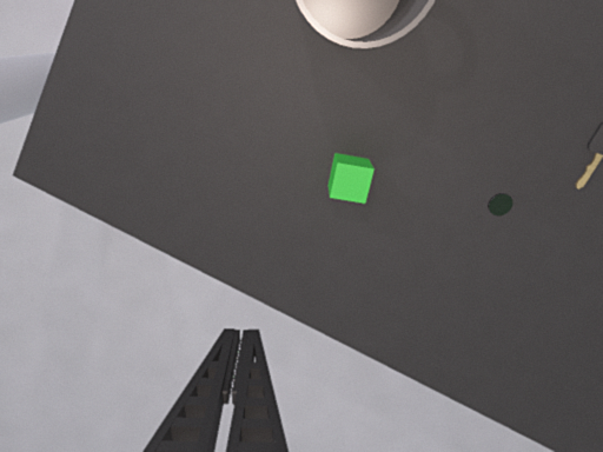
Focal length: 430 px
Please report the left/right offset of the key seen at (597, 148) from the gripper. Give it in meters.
It's 0.261 m to the right.
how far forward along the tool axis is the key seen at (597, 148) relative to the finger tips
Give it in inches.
It's 8.8 in.
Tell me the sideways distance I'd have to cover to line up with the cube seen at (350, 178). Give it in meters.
Close to 0.058 m to the right.
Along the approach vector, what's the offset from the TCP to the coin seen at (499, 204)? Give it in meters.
0.225 m.
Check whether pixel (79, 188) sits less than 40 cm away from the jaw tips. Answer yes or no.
Yes
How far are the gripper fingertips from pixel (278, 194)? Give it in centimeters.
23.1 cm, roughly.
